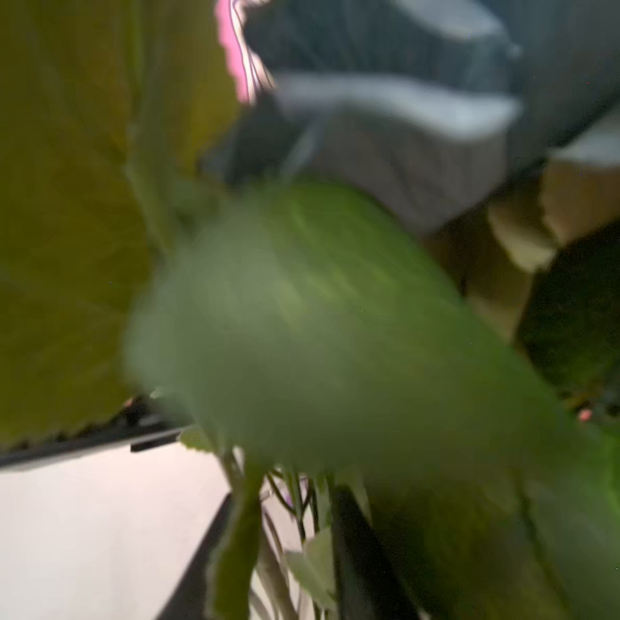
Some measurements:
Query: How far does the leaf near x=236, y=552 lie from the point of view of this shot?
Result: 76mm.
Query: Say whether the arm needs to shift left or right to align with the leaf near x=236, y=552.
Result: Left.
